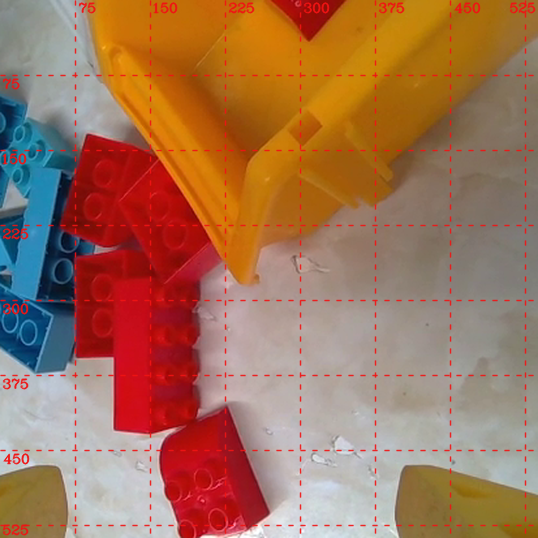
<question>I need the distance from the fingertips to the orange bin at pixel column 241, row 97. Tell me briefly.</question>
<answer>About 18.0cm from the orange bin at pixel column 241, row 97.</answer>
